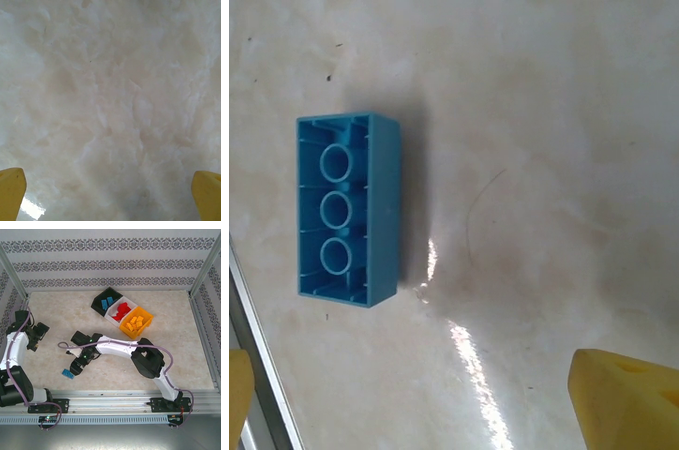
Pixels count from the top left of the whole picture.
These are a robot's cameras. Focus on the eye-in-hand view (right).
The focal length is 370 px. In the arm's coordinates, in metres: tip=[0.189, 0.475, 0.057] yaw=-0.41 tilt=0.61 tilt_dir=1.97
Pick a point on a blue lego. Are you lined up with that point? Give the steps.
Blue lego: at (348, 208)
Where the gripper would land if it went straight down: (467, 321)
Error right in the picture ≈ -0.033 m
Error up in the picture ≈ 0.040 m
Picture right, in the arm's axes = (cos(yaw), sin(yaw)) = (cos(-0.41), sin(-0.41)) = (0.917, -0.399)
Picture up, in the arm's axes = (-sin(yaw), cos(yaw)) = (0.399, 0.917)
Move = error right * picture right + error up * picture up = -0.033 * (0.917, -0.399) + 0.040 * (0.399, 0.917) = (-0.014, 0.050) m
New position = tip + move = (0.189, 0.475) + (-0.014, 0.050) = (0.175, 0.525) m
Length of the move = sqrt((-0.014)^2 + 0.050^2) = 0.052 m
Lined up (within 0.02 m)? 0.052 >= 0.02, so no
